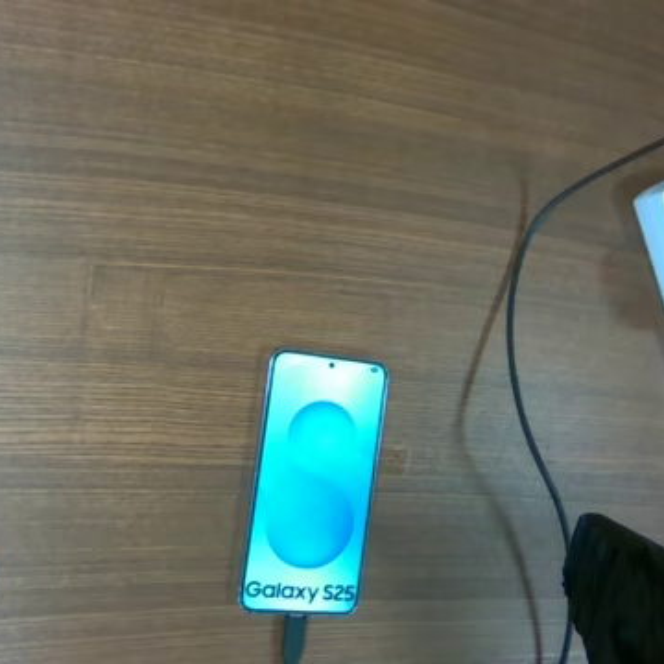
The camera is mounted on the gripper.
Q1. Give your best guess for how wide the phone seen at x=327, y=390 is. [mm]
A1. Around 68 millimeters across.

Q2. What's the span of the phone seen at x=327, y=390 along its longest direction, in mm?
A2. around 145 millimeters

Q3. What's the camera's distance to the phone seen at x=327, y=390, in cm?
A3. It's 34.2 centimeters away.

